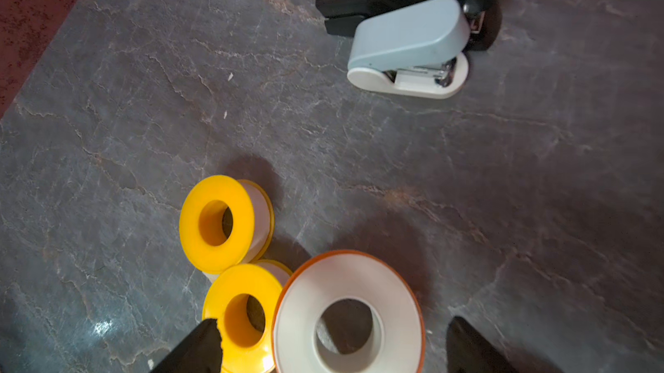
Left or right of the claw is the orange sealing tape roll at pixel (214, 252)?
left

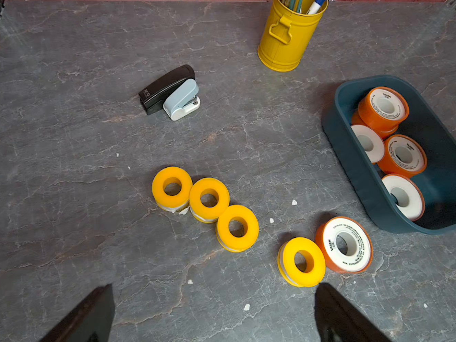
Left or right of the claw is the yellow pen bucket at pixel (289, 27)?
right

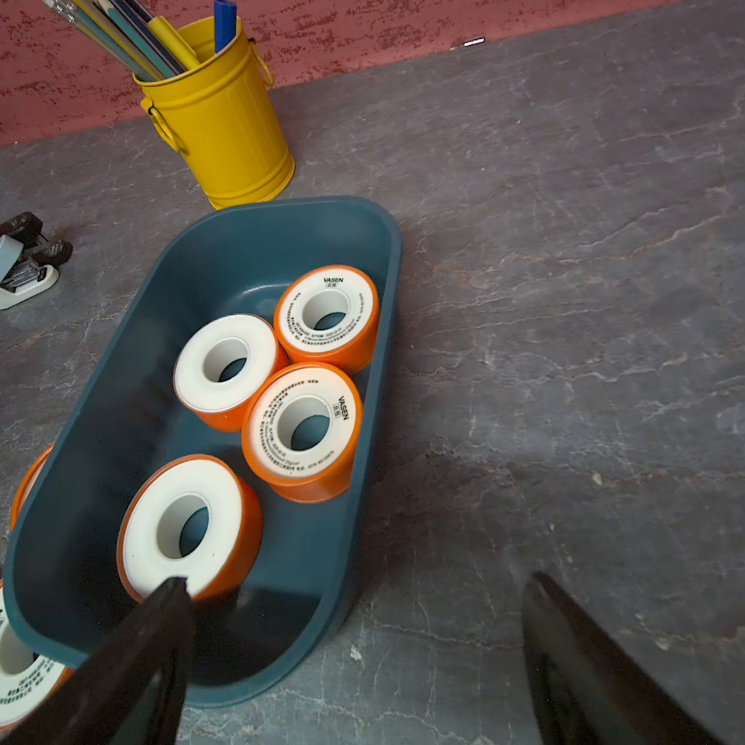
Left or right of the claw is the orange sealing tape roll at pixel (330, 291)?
left

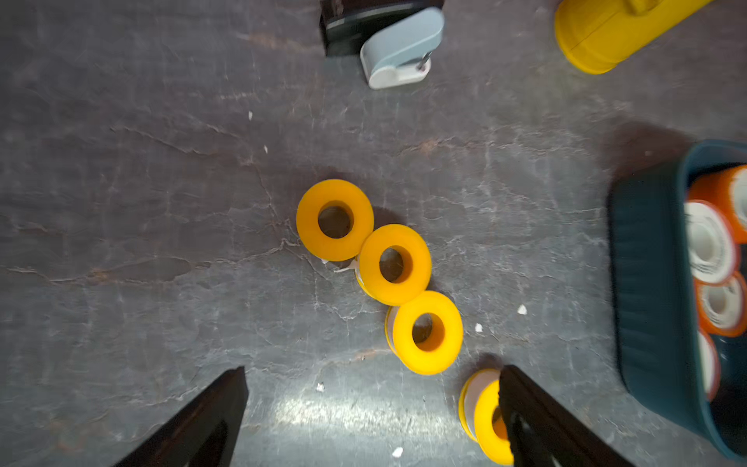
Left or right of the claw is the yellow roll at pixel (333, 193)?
left

